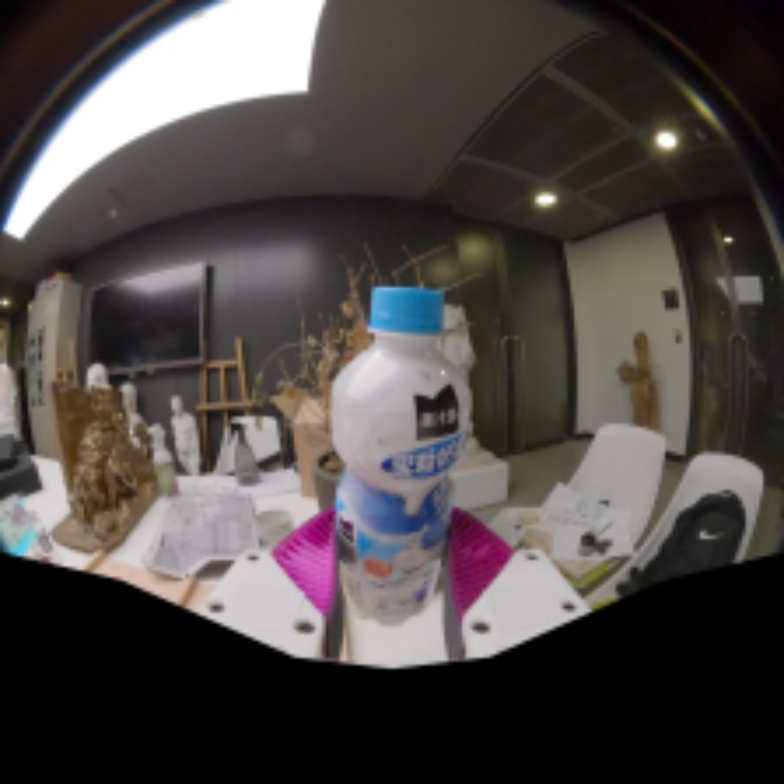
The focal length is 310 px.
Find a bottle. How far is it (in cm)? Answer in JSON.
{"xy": [400, 411], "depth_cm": 9.3}
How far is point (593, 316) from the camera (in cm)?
319.4
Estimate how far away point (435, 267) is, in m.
2.74
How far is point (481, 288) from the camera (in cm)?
305.1
